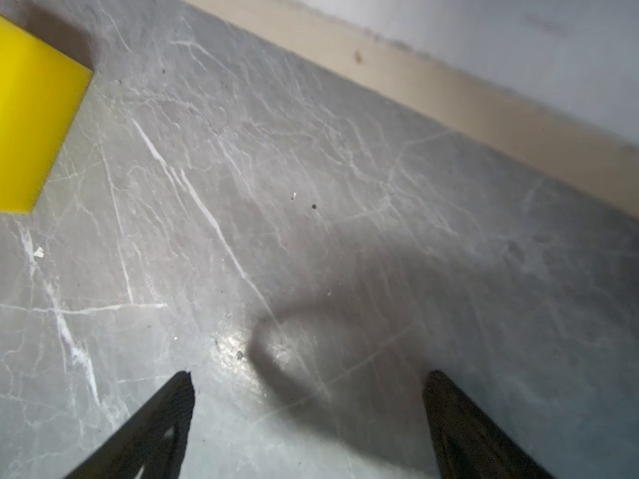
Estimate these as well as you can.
### distance from camera to the grey marble tabletop @ column 311, row 166 (inches)? Reply in plain English.
Approximately 4.4 inches.

### distance from camera to the spot at pixel column 614, row 292 (inches)? Reply in plain English.
Approximately 3.5 inches.

### distance from camera to the spot at pixel column 612, row 351 (inches)? Reply in plain English.
Approximately 3.5 inches.

